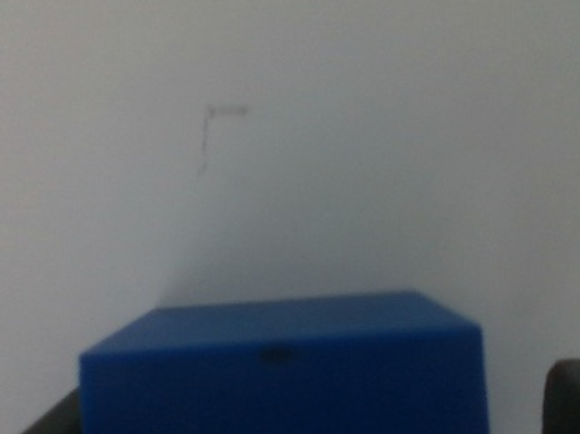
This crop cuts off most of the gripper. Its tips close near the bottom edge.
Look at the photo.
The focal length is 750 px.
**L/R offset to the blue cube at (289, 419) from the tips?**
left: 0.8 cm

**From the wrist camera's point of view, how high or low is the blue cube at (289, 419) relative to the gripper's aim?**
up: 1.5 cm

